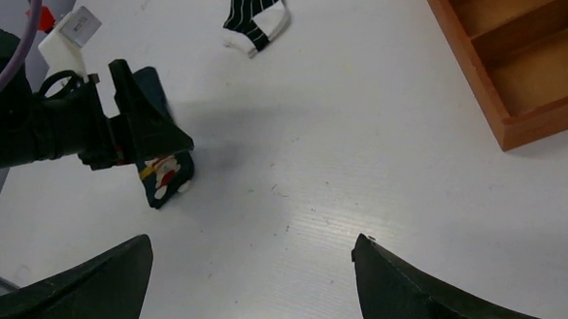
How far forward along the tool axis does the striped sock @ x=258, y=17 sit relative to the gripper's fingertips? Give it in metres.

0.427 metres along the approach axis.

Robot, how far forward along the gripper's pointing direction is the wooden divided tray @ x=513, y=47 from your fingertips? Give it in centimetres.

23.5 centimetres forward.

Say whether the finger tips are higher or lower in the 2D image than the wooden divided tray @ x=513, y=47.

The finger tips are lower in the 2D image.

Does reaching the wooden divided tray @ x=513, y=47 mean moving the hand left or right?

For the wooden divided tray @ x=513, y=47, it's right.

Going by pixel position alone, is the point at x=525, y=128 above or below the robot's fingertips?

The point at x=525, y=128 appears above the robot's fingertips in the picture.

